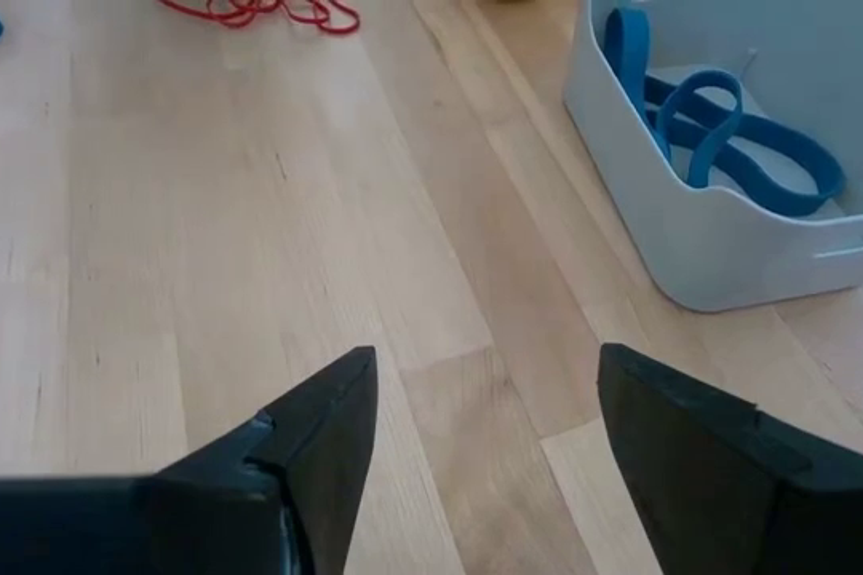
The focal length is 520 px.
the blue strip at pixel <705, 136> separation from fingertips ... 0.268 m.
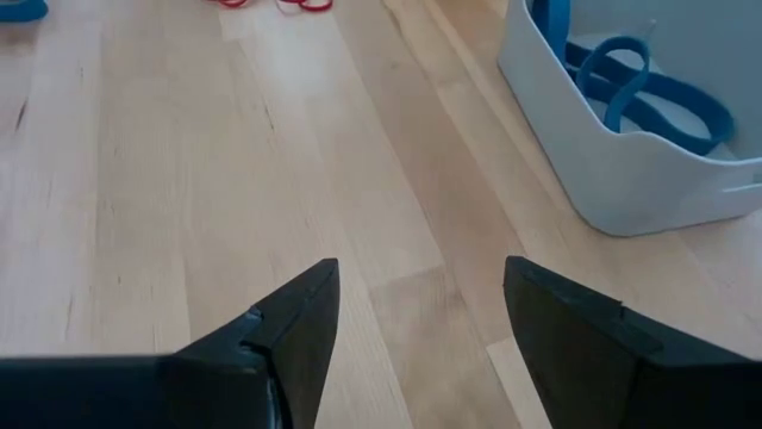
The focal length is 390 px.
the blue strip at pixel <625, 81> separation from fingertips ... 0.265 m.
